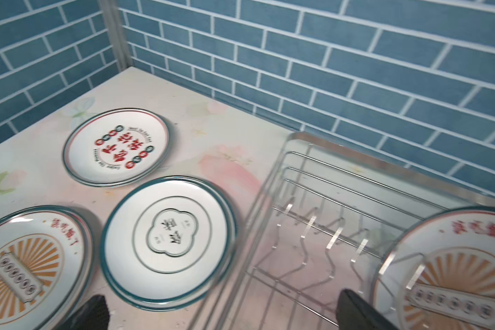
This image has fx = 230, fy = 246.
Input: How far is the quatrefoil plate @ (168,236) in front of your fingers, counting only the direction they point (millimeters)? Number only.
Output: 212
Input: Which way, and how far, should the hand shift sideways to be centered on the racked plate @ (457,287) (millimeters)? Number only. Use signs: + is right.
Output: 239
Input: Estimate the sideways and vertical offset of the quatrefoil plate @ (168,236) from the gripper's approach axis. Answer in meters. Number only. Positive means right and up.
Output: -0.072, -0.156
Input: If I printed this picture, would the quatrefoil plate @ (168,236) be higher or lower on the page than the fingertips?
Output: higher
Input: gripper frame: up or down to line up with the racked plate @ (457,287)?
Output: down
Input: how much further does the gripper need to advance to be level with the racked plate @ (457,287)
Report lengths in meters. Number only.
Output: 0.095
